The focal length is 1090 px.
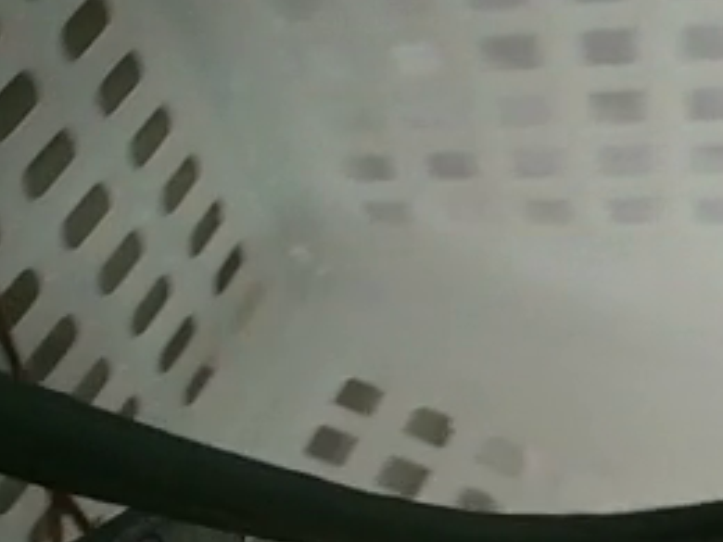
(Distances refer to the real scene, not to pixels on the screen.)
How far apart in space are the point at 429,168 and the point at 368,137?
1.1 centimetres

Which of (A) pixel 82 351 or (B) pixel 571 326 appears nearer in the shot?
(A) pixel 82 351

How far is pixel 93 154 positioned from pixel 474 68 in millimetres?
53

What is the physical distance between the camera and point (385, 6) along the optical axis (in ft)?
0.500

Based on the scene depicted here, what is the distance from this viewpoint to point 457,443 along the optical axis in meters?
0.183

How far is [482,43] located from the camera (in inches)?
6.01

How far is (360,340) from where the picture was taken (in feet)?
0.622

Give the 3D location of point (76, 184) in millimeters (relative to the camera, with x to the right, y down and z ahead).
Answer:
(-37, -11, 149)

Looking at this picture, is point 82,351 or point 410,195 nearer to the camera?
point 82,351

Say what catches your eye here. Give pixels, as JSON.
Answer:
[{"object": "black cable", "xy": [424, 515]}]

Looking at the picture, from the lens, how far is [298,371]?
187 mm

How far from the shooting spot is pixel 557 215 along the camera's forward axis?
0.568 feet

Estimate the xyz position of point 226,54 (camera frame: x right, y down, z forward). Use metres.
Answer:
(-0.019, -0.031, 0.162)

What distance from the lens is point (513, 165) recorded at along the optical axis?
16.8cm

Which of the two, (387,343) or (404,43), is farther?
(387,343)

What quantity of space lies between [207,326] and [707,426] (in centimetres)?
8.3

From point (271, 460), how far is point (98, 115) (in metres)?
0.063

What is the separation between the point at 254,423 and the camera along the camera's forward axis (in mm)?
181
